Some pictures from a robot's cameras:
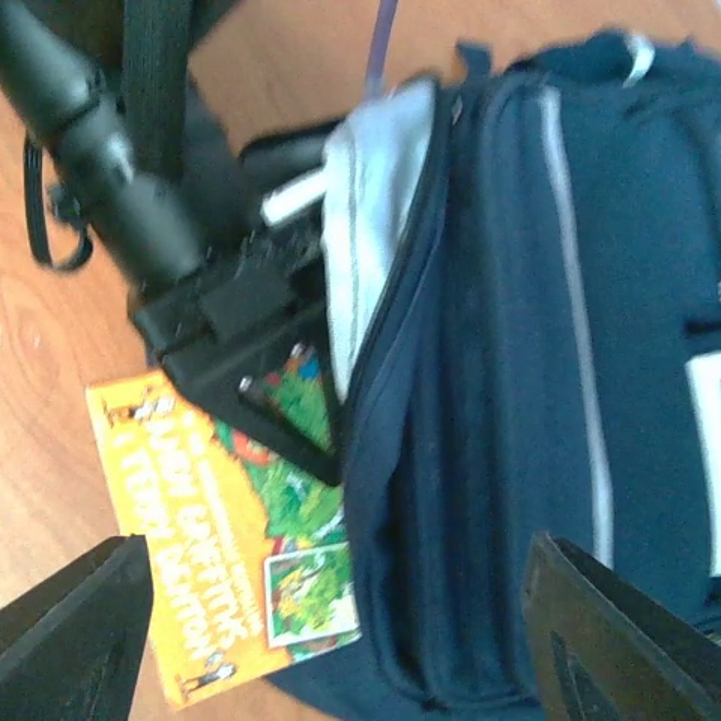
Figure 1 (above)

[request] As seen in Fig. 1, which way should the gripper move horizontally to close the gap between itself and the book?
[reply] left
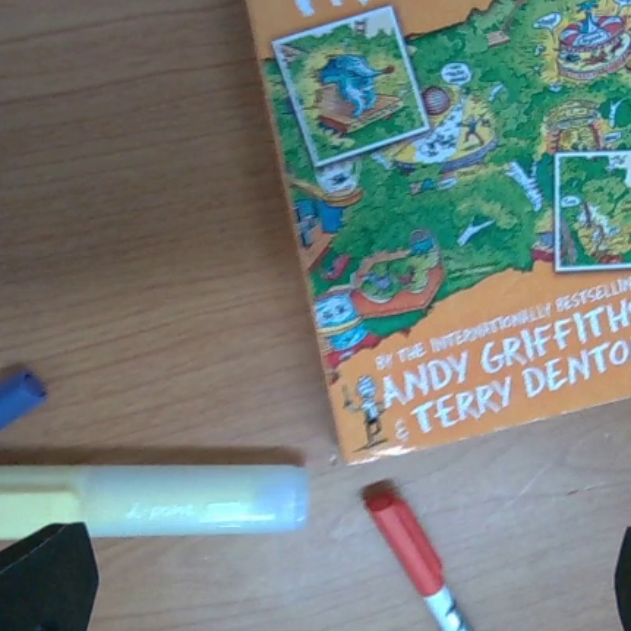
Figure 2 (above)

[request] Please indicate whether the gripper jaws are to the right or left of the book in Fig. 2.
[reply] left
